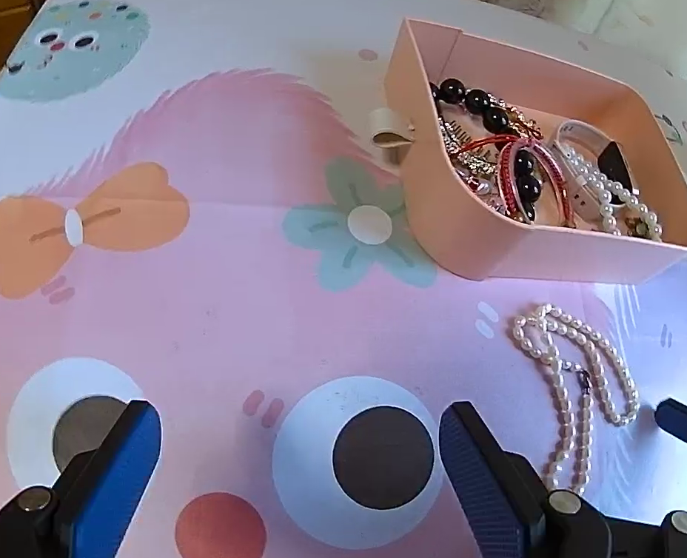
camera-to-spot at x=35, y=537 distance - 5.5 cm
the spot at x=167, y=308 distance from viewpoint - 17.6 cm
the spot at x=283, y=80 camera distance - 24.2 cm
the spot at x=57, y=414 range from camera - 14.9 cm
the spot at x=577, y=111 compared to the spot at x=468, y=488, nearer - the spot at x=468, y=488
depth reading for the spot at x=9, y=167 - 18.9 cm
